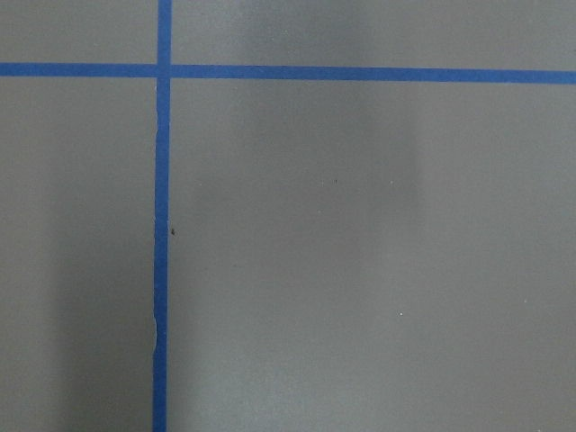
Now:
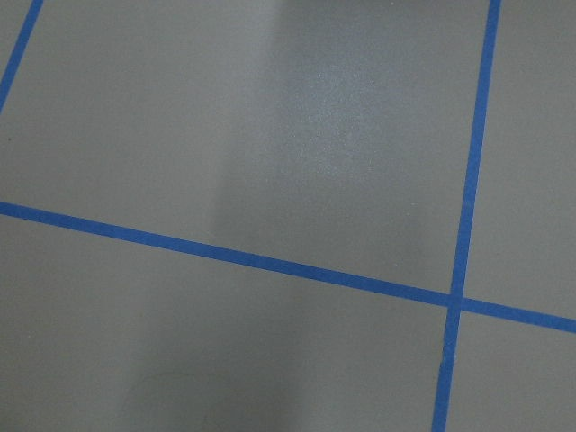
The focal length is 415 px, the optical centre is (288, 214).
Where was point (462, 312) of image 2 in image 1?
[171, 80]
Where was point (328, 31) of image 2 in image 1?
out of view
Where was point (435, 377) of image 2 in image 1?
[152, 149]
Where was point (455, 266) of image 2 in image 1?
[159, 34]
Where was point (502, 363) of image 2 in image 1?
[219, 122]
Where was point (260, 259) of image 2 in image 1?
out of view
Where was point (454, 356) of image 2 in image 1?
[169, 125]
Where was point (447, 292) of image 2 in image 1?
[154, 61]
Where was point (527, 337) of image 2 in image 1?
[242, 92]
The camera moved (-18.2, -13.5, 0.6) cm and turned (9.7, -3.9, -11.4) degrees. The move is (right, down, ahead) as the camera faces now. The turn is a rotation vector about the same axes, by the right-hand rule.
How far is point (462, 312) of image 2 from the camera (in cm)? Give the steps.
Match in image 1: (171, 80)
Lens distortion: small
Without the rotation = (171, 80) rotated by (-9.7, 3.9, 11.4) degrees = (225, 139)
Disparity in x = 225 - 462 = -237 px
Pixels from centre = 225 - 288 = -63 px
Depth = (focal length * move right - pixels from centre * move ahead) / disparity = (415 * (-18.2) - (-63) * 0.6) / (-237) = (-7553 - (-37.8)) / (-237) = -7515.2 / (-237) = 31.7 cm
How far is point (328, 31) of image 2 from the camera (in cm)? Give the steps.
Match in image 1: out of view, so can't triangulate
Estimated depth: about 36.3 cm
